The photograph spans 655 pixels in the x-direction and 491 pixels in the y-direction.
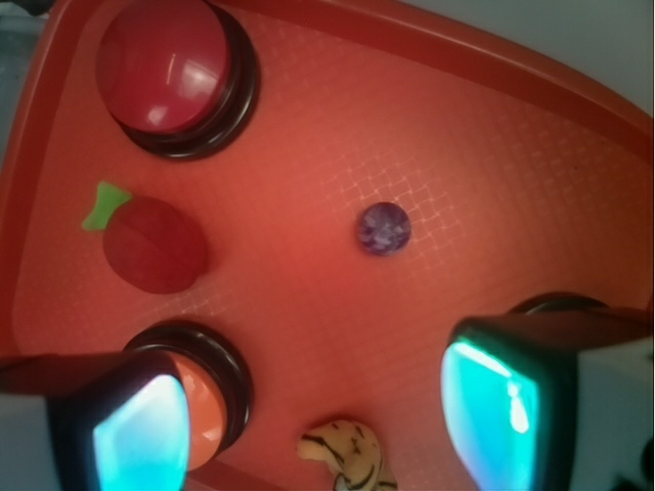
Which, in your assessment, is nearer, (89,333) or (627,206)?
(627,206)

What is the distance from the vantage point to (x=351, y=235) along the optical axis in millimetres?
184

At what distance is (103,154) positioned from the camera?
196mm

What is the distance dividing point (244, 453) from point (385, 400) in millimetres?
93

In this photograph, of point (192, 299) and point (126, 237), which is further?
point (192, 299)

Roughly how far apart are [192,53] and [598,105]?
199 millimetres

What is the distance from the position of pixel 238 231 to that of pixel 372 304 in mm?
84

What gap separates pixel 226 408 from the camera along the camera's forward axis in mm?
172

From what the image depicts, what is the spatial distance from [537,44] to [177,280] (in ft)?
0.745

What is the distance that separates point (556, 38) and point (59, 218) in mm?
308

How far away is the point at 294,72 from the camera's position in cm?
18.2

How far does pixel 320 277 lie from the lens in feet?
0.615

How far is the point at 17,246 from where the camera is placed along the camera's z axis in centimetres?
20.3

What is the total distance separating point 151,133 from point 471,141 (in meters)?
0.164

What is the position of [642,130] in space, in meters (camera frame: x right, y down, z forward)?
(0.171, -0.062, 0.153)

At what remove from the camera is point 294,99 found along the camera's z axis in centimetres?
18.3

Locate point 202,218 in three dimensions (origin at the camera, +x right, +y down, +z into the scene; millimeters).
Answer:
(-62, -18, 192)

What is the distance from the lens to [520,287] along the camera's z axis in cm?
17.6

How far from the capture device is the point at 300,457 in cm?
19.7

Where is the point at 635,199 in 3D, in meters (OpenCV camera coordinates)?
(0.177, -0.028, 0.167)
